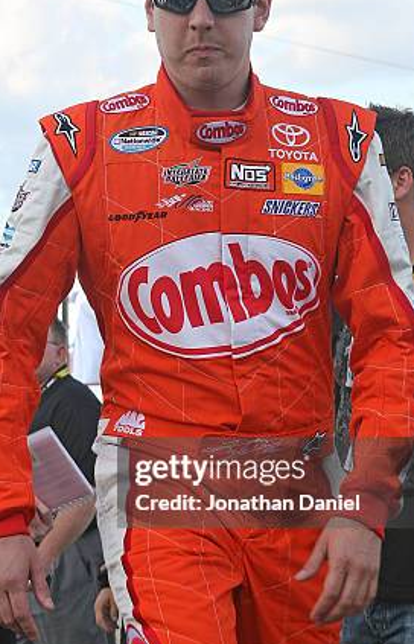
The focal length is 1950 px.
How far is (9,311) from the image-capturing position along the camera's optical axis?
4088 millimetres

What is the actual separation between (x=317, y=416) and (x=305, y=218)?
0.42m

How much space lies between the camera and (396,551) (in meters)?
4.95

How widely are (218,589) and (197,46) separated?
118 cm

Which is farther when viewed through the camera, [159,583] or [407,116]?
[407,116]

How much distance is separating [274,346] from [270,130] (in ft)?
1.63

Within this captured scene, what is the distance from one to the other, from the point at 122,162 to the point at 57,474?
4.83 ft

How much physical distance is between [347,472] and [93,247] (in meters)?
0.73

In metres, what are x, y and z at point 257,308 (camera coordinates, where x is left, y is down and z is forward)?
(-0.11, -0.03, 4.09)

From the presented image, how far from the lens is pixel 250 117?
4232mm

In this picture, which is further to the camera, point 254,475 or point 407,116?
point 407,116

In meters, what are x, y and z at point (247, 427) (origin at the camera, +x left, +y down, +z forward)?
(-0.08, 0.22, 4.02)

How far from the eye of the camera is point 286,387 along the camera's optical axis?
409 centimetres

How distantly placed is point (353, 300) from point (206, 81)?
0.57 meters

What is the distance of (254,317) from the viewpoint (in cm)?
408

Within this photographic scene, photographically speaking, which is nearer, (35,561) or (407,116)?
(35,561)

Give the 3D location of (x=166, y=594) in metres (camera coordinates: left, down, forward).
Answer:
(0.08, 0.54, 3.84)

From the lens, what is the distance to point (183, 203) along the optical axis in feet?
13.5

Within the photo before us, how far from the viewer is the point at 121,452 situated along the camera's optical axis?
161 inches

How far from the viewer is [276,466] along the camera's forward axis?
4.05m

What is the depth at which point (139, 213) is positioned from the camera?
4.11m
